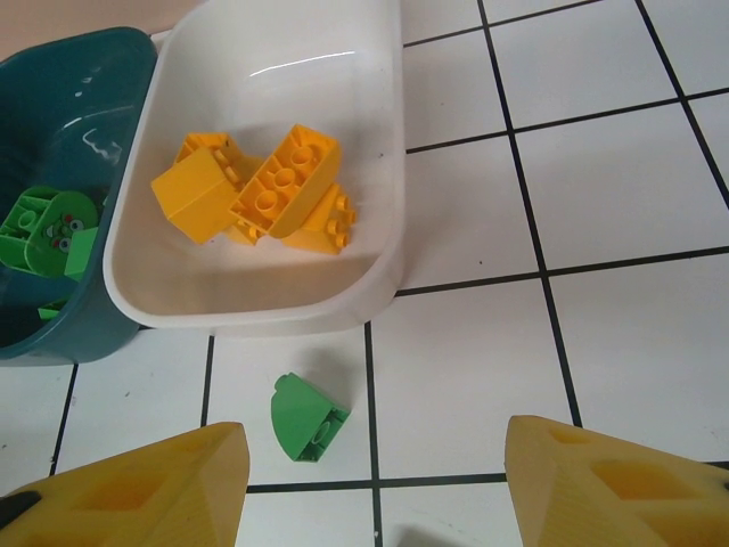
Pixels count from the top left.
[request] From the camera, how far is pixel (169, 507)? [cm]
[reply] 6.1 cm.
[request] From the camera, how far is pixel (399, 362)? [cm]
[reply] 24.5 cm.
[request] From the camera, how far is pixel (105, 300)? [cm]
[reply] 24.8 cm.
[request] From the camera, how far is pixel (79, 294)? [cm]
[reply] 23.2 cm.
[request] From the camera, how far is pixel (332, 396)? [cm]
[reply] 24.7 cm.
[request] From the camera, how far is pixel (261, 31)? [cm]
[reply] 32.7 cm.
